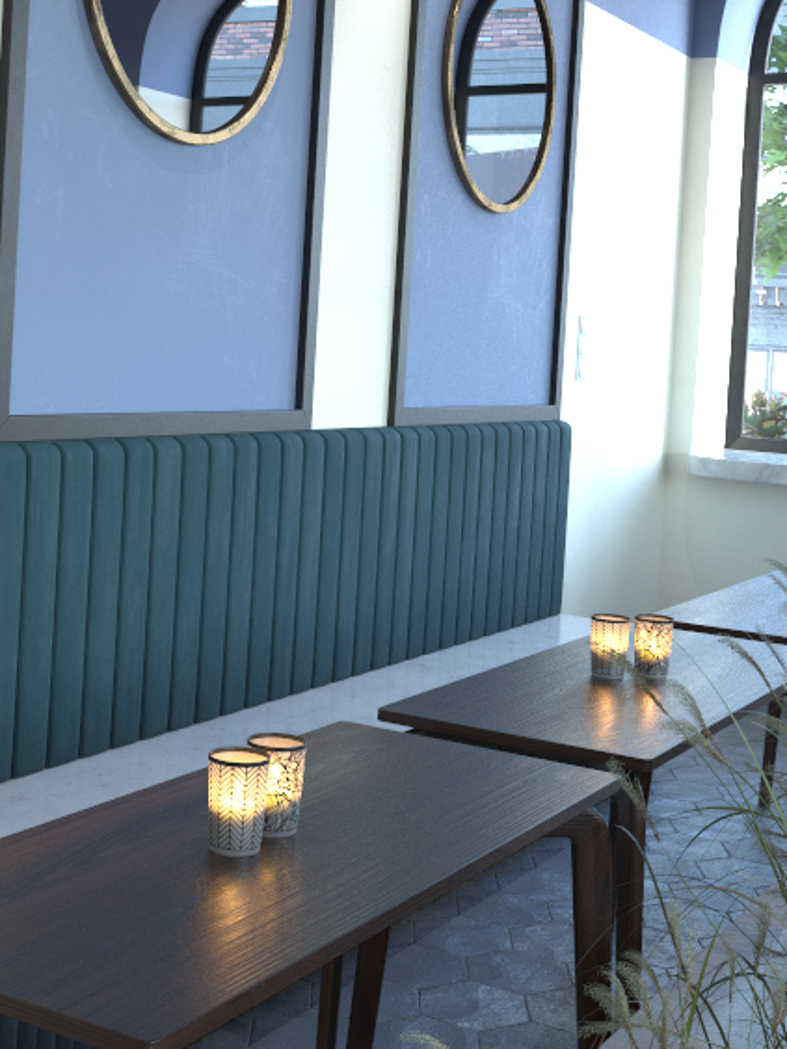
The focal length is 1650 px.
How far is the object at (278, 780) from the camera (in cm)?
215.8
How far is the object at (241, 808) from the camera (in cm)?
207.3
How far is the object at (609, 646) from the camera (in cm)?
331.3
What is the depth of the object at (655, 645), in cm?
334.0
